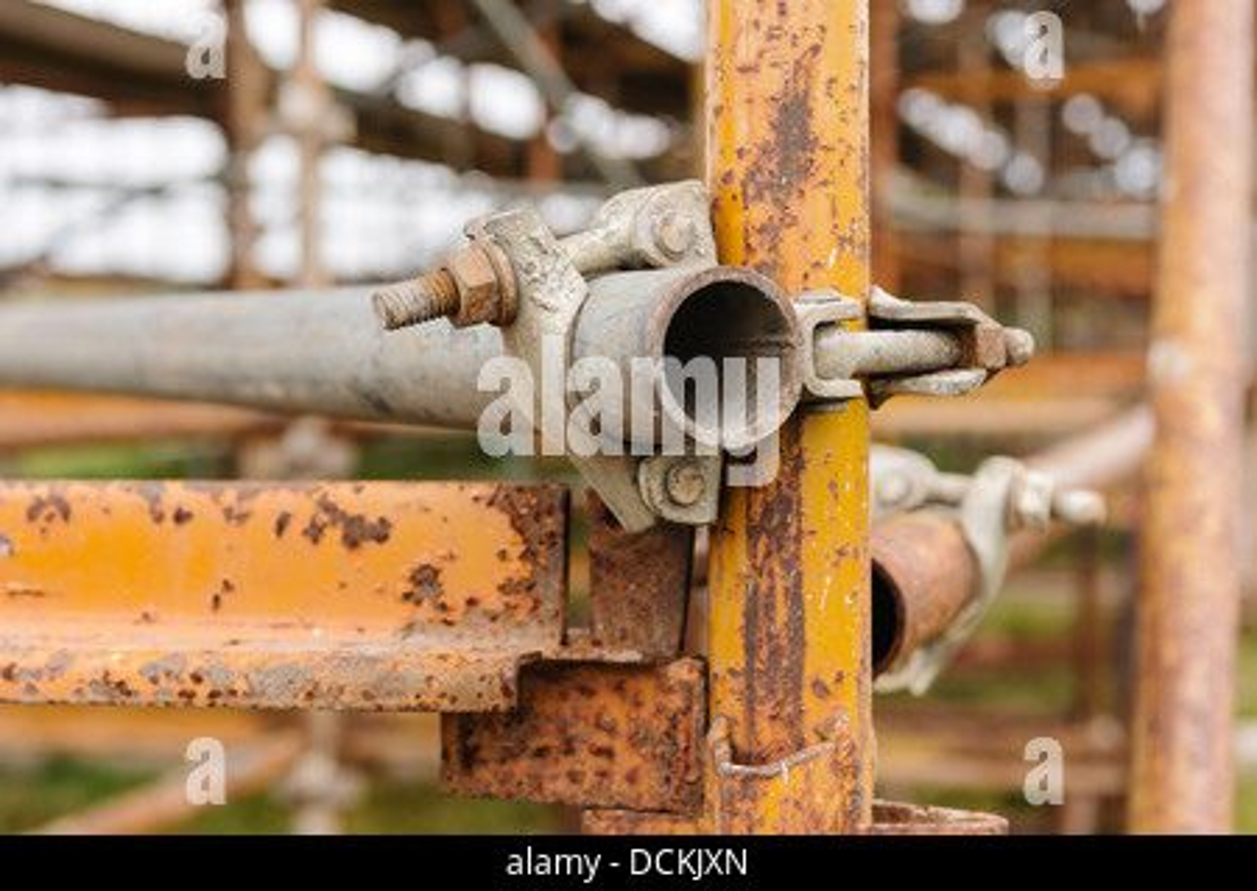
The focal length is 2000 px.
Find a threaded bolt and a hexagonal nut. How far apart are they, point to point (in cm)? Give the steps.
Threaded bolt: pixel (417, 300), depth ≈ 60.2 cm
Hexagonal nut: pixel (479, 289), depth ≈ 60.2 cm
Gap across the image ≈ 1.9 cm
Depth gap = 60.2 - 60.2 = 0.0 cm
Total distance = √(gap across the image² + depth gap²) = √(1.9² + 0.0²) = 1.9 cm
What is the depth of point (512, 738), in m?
0.695
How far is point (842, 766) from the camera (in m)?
0.646
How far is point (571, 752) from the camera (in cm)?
68.7
